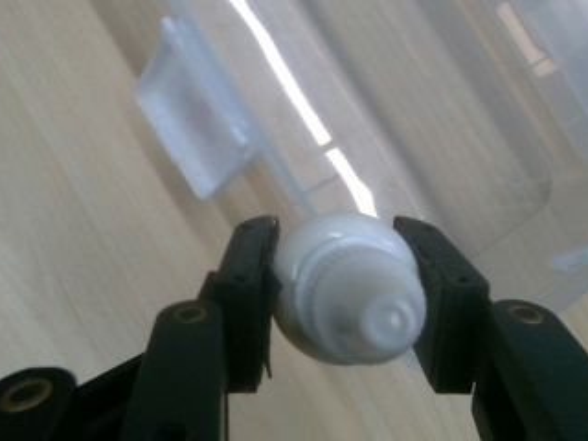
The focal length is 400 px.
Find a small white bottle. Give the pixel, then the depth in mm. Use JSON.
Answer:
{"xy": [348, 287], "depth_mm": 74}

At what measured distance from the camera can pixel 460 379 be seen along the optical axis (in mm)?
77

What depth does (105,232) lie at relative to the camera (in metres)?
0.248

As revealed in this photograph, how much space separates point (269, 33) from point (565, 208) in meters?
0.242

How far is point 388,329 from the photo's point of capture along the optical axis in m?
0.071

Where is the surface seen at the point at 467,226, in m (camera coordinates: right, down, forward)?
(0.120, 0.004, 0.275)

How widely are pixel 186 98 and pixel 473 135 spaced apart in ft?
0.650

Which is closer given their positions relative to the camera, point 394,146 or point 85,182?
point 85,182

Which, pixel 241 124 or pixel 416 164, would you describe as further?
pixel 416 164

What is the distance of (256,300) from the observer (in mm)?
75

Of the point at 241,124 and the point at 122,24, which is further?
the point at 122,24

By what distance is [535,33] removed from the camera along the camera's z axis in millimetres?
289

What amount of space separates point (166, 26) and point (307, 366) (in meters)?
0.206

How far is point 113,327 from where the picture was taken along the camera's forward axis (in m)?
0.245

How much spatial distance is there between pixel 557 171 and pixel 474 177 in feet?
0.211

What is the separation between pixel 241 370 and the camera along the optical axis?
7.7 centimetres

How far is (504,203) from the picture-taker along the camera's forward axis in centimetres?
27.9

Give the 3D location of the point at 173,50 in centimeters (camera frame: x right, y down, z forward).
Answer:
(-5.1, -7.2, 16.7)
